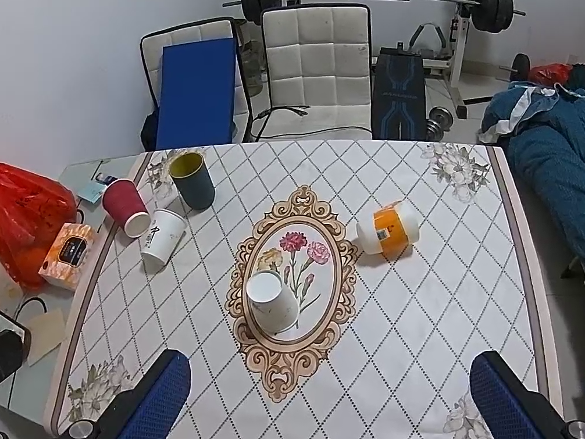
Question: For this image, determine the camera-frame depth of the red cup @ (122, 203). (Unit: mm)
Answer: 677 millimeters

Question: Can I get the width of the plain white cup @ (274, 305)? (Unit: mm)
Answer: 68 millimeters

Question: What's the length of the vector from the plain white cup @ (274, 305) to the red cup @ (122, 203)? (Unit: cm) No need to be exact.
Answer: 44 centimeters

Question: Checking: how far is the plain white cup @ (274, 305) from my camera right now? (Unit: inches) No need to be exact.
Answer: 20 inches

